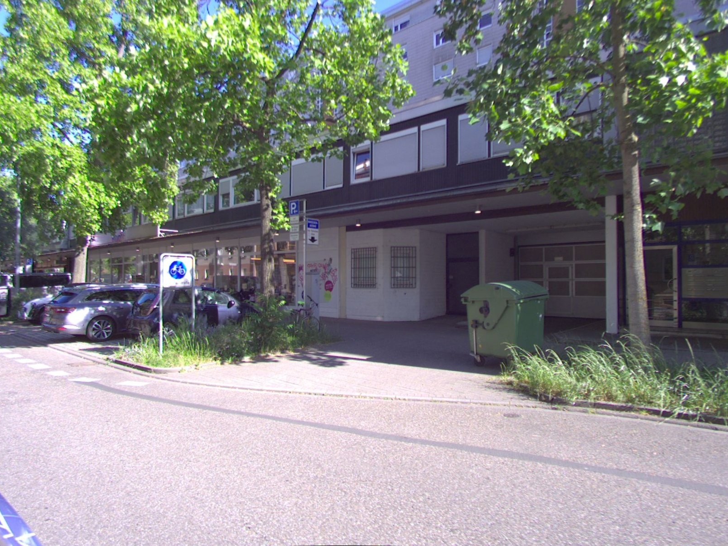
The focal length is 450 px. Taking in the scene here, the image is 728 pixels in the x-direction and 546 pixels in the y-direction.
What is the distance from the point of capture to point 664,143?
745 cm

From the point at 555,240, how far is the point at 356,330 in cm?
892

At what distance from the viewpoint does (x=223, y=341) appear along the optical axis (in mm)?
9328

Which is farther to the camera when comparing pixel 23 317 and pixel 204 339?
pixel 23 317

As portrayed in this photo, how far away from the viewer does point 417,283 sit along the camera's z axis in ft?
53.9

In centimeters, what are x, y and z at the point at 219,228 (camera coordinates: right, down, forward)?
(-744, -222, 2322)

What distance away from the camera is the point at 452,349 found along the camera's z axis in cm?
984

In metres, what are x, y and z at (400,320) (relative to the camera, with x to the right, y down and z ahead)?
(1.32, 1.66, 16.36)

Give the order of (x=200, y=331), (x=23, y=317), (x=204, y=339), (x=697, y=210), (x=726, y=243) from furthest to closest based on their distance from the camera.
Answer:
(x=23, y=317)
(x=726, y=243)
(x=697, y=210)
(x=200, y=331)
(x=204, y=339)

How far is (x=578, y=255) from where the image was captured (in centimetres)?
1721

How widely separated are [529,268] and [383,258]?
6.23 meters

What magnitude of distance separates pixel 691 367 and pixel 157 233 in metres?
23.1

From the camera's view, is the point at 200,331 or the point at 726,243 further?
the point at 726,243

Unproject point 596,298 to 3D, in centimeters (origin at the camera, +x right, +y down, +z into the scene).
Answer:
(843, 88, 1679)

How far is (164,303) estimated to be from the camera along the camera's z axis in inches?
353

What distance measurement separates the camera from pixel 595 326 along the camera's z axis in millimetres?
13532

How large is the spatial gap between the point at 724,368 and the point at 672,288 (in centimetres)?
550

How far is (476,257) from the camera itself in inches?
671

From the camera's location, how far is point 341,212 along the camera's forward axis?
1766cm

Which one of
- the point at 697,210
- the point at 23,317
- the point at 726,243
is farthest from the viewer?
the point at 23,317

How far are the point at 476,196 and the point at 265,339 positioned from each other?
20.8 ft

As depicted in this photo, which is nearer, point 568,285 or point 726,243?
point 726,243

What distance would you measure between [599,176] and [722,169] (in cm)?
178
